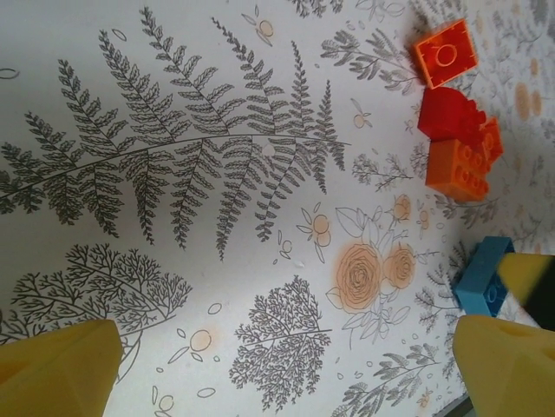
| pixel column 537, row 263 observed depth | 8 inches |
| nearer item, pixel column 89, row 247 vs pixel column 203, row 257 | pixel column 89, row 247 |
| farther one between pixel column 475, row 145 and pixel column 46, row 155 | pixel column 475, row 145 |
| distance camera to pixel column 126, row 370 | 5 inches |
